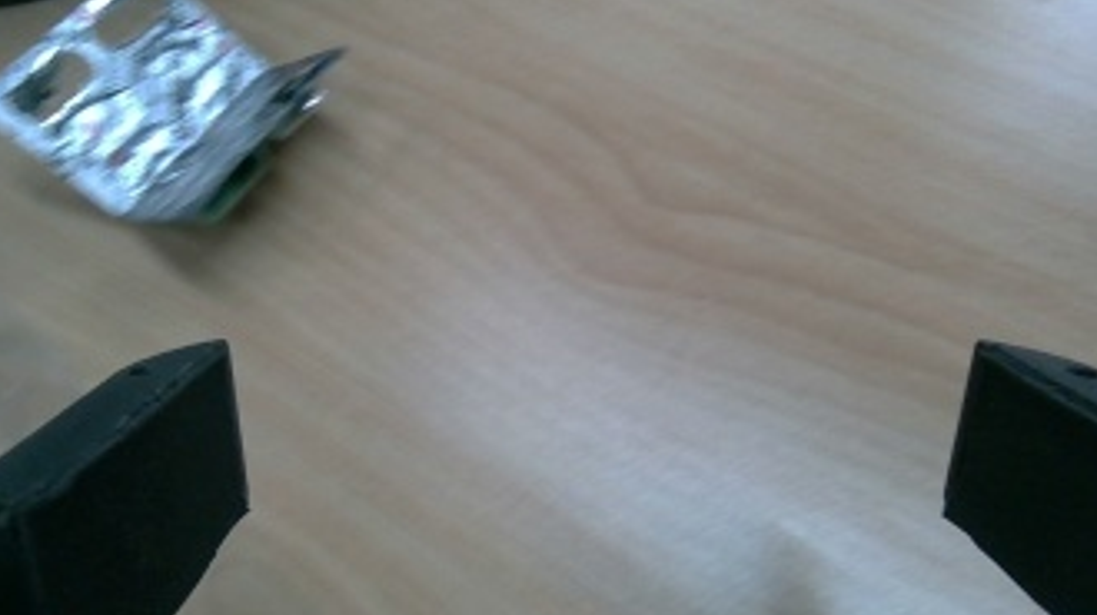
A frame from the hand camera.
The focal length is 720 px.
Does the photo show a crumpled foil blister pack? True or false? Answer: True
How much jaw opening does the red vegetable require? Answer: I can't see the red vegetable here.
